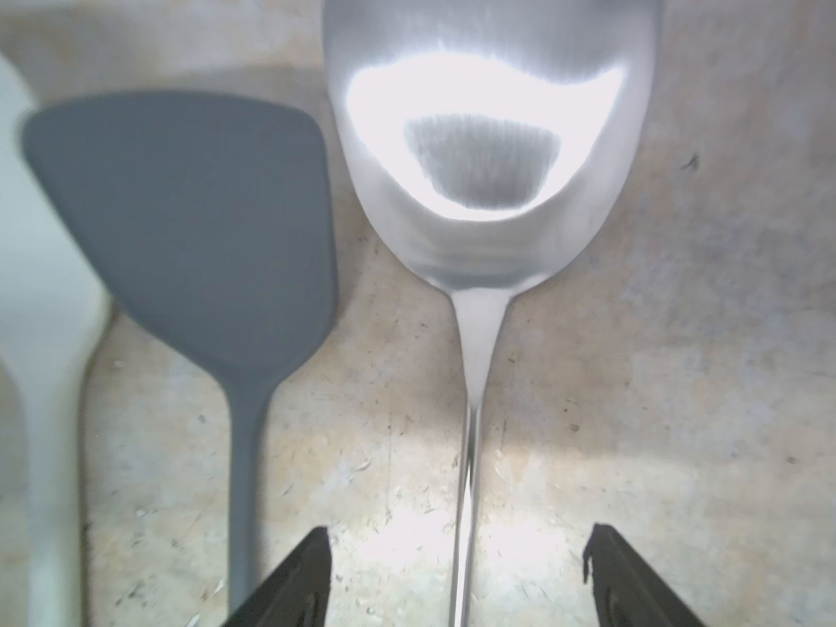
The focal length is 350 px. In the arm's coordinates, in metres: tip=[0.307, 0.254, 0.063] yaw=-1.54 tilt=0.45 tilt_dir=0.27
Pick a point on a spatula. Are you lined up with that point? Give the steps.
Spatula: at (47, 356)
Spot straight below the gripper: (479, 464)
Offset right in the picture ≈ -0.174 m
Offset up in the picture ≈ 0.039 m
Picture right, in the arm's axes = (cos(yaw), sin(yaw)) = (cos(-1.54), sin(-1.54)) = (0.031, -1.000)
Picture up, in the arm's axes = (-sin(yaw), cos(yaw)) = (1.000, 0.031)
Move = offset right × picture right + offset up × picture up = -0.174 × (0.031, -1.000) + 0.039 × (1.000, 0.031) = (0.034, 0.175) m
New position = tip + move = (0.307, 0.254) + (0.034, 0.175) = (0.341, 0.429) m
Distance to move = √(0.034² + 0.175²) = 0.178 m
Lined up (within 0.02 m)? 0.178 ≥ 0.02, so no
